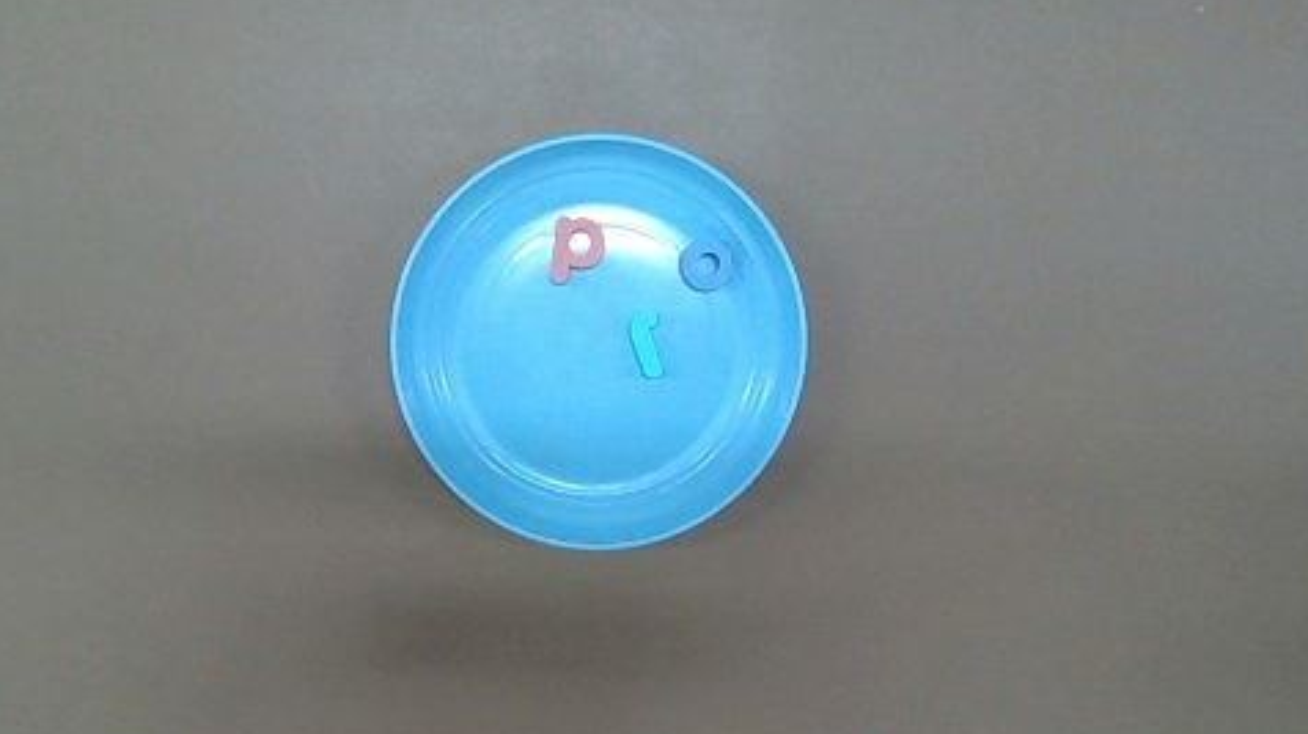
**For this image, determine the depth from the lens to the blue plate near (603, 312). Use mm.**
525 mm.

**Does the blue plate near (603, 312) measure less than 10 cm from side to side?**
Nope.

